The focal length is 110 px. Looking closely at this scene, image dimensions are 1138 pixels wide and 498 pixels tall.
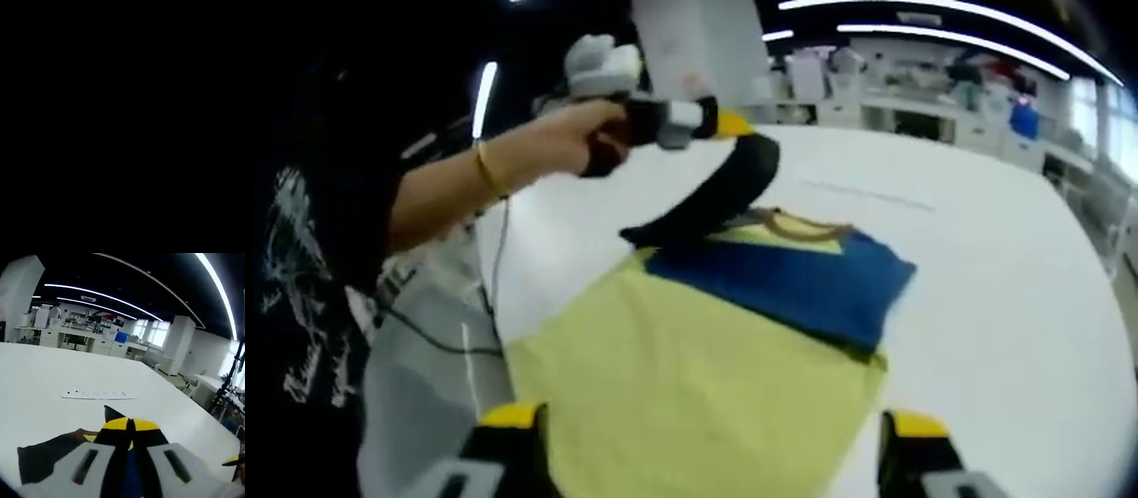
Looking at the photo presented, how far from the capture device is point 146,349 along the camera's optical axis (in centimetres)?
292.2

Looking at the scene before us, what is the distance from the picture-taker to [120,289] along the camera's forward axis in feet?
10.337

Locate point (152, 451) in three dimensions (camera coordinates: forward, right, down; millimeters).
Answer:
(55, 19, 49)

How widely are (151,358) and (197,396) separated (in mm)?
1465

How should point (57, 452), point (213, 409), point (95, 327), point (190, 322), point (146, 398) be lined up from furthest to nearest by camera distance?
point (95, 327)
point (190, 322)
point (213, 409)
point (146, 398)
point (57, 452)

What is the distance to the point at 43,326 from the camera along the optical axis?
155.2cm

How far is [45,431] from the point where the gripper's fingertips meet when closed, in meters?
0.225

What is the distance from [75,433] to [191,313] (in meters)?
4.517

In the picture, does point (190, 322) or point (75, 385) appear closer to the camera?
point (75, 385)

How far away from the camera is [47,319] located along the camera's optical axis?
1.522 m

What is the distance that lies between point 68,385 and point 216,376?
461.3 centimetres

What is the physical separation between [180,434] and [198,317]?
14.131ft

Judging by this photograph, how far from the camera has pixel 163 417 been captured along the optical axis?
38.2 cm

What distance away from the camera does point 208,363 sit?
331.0 cm

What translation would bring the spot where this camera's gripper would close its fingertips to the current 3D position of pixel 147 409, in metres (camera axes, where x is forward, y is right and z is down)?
(0.286, 0.095, 0.087)

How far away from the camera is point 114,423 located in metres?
0.101

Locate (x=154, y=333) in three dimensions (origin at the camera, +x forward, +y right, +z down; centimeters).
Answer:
(534.7, 167.2, -227.8)

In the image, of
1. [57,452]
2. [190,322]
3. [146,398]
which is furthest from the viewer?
[190,322]

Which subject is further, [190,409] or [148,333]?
[148,333]

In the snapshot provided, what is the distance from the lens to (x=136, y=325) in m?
5.639

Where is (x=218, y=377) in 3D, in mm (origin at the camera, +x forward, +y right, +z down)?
(2922, 3642, 80)

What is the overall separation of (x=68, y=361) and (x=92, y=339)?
185.2 cm

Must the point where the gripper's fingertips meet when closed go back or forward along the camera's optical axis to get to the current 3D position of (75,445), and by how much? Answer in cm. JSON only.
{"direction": "forward", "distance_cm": 6.5}

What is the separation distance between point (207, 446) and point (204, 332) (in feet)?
16.404

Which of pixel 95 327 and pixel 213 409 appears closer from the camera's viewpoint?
pixel 213 409

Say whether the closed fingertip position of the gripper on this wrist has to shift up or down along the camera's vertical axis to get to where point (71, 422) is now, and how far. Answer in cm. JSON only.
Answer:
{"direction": "down", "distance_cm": 7.8}

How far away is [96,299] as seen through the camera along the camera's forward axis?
4587 millimetres
